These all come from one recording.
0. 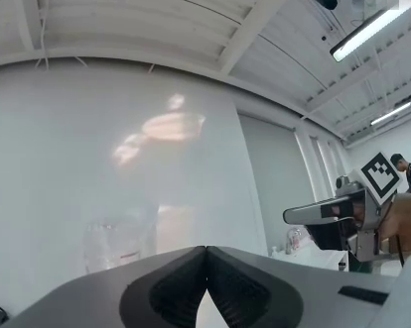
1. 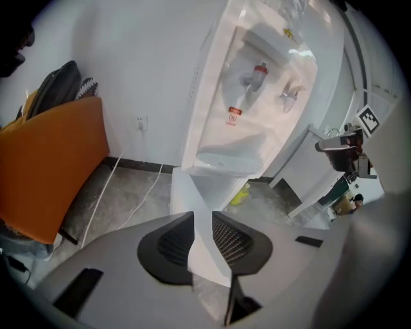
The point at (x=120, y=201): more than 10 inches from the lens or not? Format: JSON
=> {"value": true}
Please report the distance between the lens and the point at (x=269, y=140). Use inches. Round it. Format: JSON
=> {"value_in": 10}
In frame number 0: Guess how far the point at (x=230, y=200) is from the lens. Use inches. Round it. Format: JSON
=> {"value_in": 46}
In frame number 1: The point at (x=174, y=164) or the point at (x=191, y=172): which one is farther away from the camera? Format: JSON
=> {"value": "point at (x=174, y=164)"}
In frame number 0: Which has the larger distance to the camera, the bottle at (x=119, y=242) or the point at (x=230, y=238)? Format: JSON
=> {"value": "point at (x=230, y=238)"}
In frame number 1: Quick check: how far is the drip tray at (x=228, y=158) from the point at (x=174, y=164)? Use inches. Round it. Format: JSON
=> {"value_in": 21}
